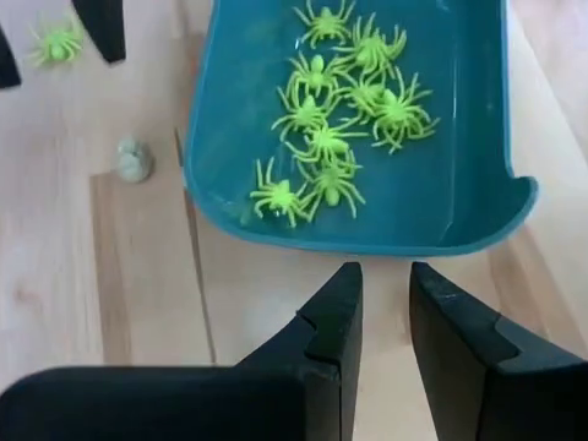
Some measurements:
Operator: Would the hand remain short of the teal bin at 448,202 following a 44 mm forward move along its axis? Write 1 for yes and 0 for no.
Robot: 1
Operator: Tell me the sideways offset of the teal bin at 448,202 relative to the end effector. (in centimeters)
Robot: right by 3
